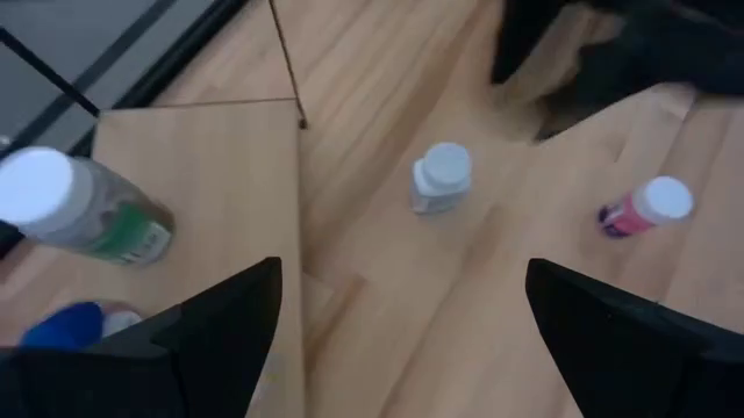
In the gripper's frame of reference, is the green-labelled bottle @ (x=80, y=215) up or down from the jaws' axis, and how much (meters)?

down 0.025 m

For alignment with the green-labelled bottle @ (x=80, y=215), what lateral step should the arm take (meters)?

left 0.191 m

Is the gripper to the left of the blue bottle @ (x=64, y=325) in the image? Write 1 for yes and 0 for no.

0

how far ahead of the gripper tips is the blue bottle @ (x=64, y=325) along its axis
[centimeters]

9.2 cm

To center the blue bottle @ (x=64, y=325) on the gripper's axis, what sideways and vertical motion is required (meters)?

left 0.199 m / down 0.087 m

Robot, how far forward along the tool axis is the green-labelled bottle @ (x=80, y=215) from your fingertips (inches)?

4.6 in

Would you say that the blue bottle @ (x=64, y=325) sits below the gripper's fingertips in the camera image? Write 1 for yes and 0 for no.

1

